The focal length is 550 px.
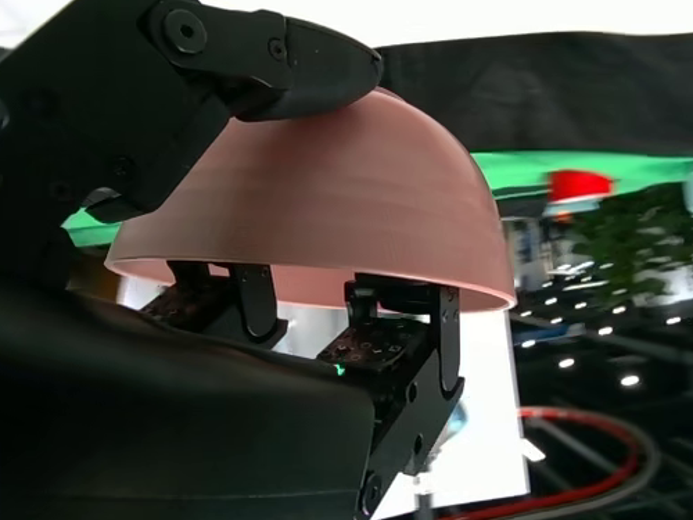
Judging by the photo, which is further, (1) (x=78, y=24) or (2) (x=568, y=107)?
(2) (x=568, y=107)

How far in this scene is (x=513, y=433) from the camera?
195.4cm

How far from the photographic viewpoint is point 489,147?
2.425ft

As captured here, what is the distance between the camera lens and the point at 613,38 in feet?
2.346

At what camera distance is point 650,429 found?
159.97 inches

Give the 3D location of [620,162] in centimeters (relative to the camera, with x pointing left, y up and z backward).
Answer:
(-40.3, 14.3, -77.3)

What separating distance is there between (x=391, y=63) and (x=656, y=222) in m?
3.129

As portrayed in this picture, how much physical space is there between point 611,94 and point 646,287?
3.127 meters

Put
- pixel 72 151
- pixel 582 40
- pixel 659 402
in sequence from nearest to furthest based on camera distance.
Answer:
pixel 72 151, pixel 582 40, pixel 659 402

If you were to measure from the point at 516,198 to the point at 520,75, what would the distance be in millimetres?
420

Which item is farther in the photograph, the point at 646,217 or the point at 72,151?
the point at 646,217

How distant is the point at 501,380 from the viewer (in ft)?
6.347

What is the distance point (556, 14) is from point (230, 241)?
0.471m

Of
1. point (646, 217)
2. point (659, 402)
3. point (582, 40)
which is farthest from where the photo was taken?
point (659, 402)

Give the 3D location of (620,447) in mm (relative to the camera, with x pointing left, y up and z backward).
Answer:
(-2072, -1420, -4014)

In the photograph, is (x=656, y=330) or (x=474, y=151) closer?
(x=474, y=151)

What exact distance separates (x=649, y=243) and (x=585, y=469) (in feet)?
5.844

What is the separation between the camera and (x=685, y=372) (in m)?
4.597

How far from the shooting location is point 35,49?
0.224 ft

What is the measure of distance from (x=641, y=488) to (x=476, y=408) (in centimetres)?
244.7

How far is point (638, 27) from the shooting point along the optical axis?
528mm

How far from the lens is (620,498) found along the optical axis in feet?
11.544

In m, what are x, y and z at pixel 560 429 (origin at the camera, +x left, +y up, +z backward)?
(-1.736, -1.373, -4.341)
